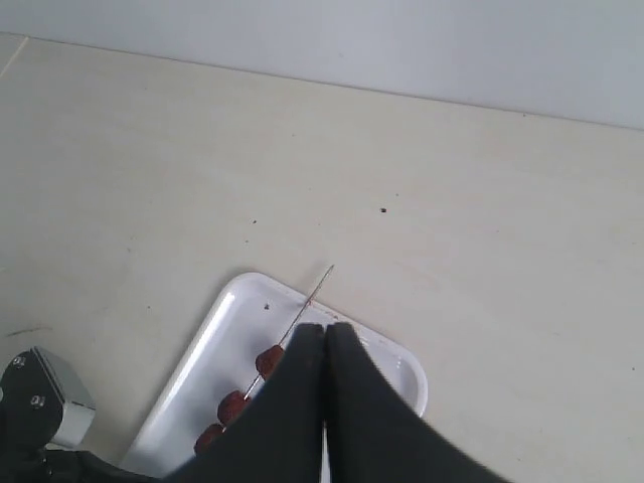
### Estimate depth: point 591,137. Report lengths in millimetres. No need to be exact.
approximately 373 mm

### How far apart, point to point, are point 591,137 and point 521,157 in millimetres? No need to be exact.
approximately 49 mm

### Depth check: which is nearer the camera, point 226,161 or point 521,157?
point 521,157

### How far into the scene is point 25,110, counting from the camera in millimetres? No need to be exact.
approximately 697 mm

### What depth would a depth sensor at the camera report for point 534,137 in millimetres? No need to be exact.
approximately 391 mm

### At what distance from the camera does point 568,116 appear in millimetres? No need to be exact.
approximately 377 mm

